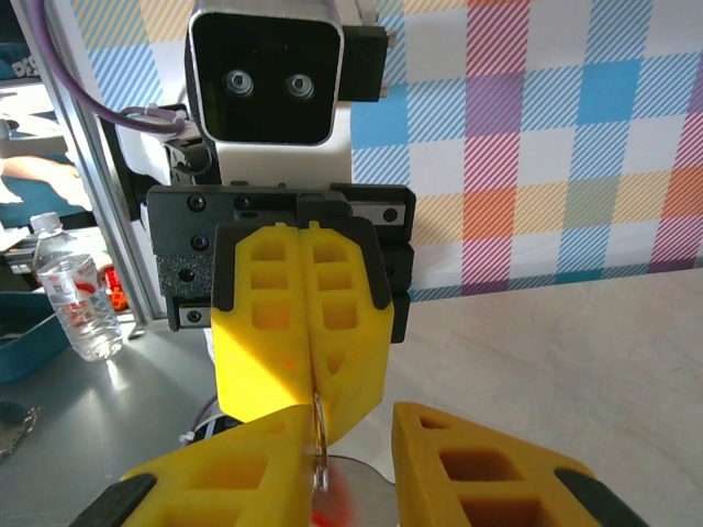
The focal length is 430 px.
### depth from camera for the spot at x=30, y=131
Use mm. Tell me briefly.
Somewhere near 755 millimetres.

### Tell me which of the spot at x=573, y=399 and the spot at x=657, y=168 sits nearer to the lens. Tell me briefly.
The spot at x=573, y=399.

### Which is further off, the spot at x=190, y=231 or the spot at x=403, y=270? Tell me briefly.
It's the spot at x=403, y=270.

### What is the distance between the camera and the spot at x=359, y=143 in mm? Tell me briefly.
The camera is 654 millimetres from the spot at x=359, y=143.

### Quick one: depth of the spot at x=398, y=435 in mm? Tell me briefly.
Around 82 millimetres.

